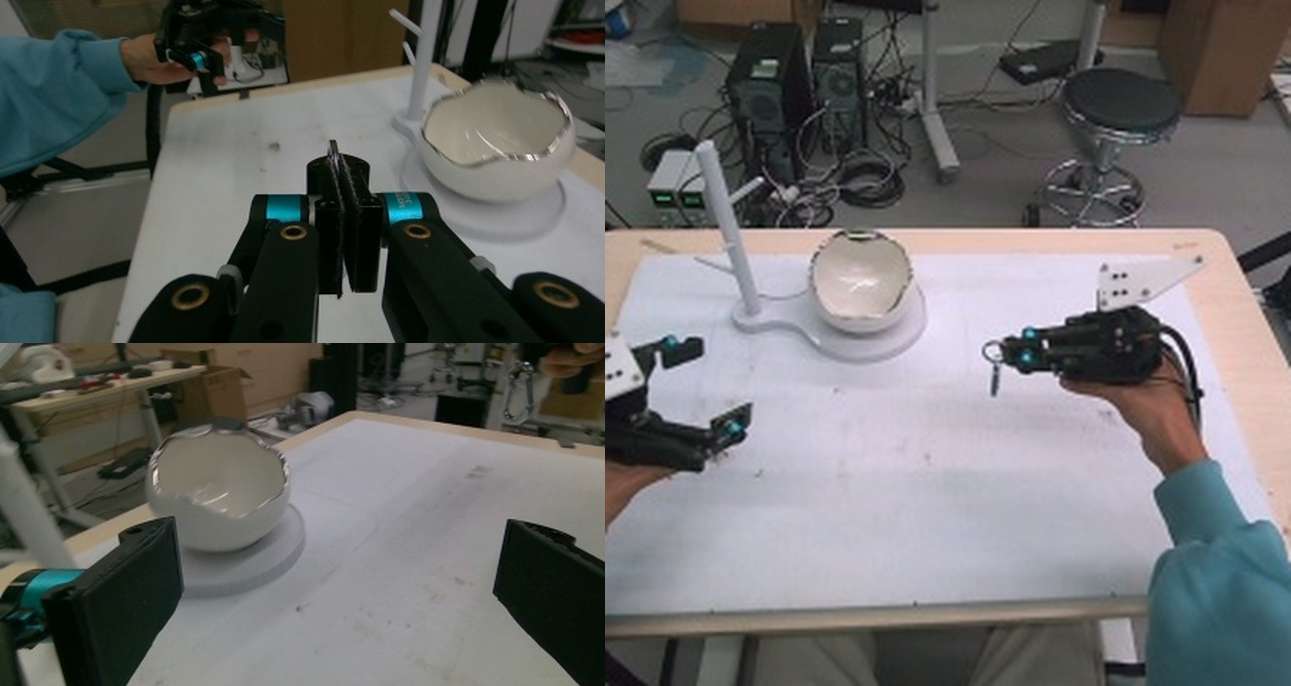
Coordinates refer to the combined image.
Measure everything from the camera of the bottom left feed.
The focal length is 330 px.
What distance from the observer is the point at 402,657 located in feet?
0.767

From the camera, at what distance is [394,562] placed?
0.320 meters

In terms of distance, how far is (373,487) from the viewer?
1.471ft

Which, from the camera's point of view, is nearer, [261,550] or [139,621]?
[139,621]

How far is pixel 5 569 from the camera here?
0.377m

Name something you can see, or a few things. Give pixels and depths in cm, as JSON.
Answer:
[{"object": "bowl", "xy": [217, 494], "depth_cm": 36.2}]

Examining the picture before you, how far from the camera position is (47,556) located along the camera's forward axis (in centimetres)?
22.4

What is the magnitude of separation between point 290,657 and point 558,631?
0.651 feet

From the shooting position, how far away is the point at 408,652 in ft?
0.781

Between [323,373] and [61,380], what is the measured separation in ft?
7.308

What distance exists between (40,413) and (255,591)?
1.188 m

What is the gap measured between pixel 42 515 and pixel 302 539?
21.4cm

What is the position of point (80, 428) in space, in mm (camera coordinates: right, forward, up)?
(-1081, 1601, 419)

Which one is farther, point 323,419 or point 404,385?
point 404,385

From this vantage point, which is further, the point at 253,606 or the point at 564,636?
the point at 253,606

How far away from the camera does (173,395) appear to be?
7.345ft

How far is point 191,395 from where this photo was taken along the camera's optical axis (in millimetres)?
2120

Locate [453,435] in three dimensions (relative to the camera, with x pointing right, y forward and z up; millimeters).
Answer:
(275, 599, 143)
